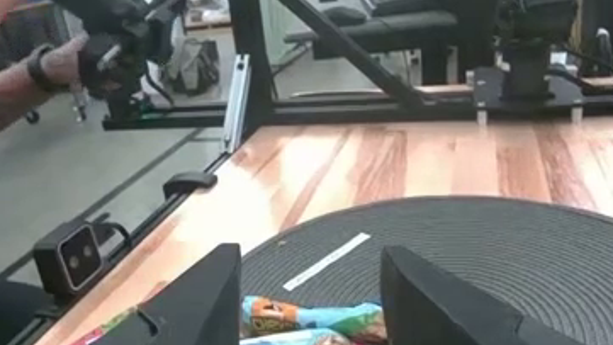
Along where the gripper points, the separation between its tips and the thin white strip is 32.7 cm.
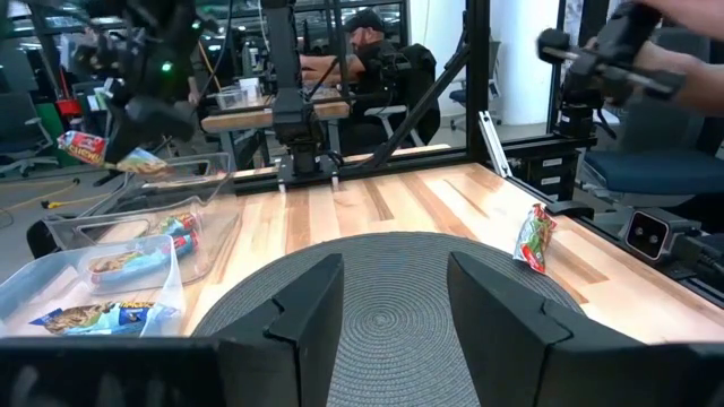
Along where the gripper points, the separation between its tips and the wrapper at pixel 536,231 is 30.5 cm.
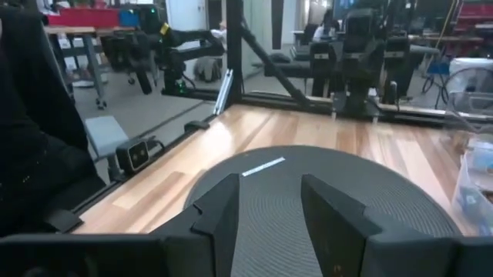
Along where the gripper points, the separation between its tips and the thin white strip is 33.3 cm.
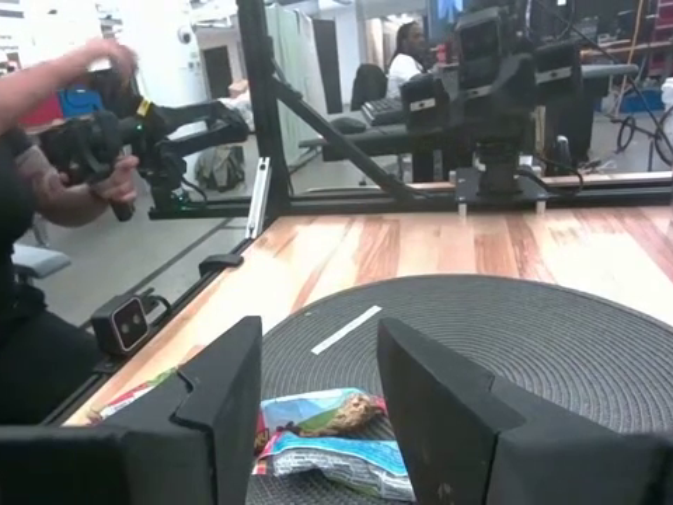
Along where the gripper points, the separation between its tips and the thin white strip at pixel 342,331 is 28.7 cm.
